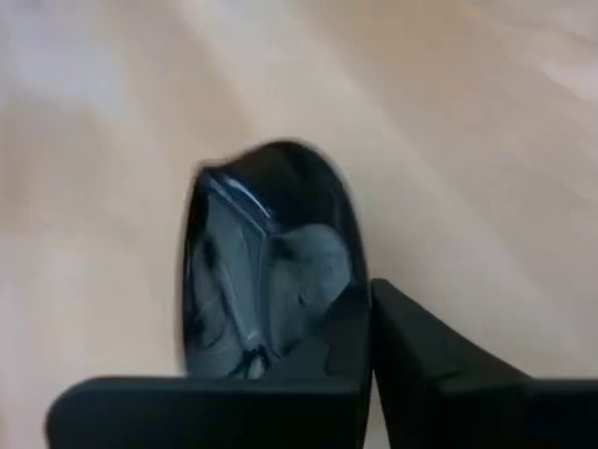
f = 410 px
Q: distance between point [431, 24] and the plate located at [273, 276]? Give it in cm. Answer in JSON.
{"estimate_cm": 11.5}

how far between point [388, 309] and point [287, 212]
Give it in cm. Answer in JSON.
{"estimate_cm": 5.0}

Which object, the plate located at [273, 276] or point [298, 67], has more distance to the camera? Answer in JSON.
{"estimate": "point [298, 67]"}

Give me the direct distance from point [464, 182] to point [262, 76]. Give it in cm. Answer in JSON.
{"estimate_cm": 10.8}

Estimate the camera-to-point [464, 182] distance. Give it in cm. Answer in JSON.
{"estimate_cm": 13.0}

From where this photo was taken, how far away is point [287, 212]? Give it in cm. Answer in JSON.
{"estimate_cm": 12.2}

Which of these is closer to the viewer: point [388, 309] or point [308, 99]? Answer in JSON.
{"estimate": "point [388, 309]"}

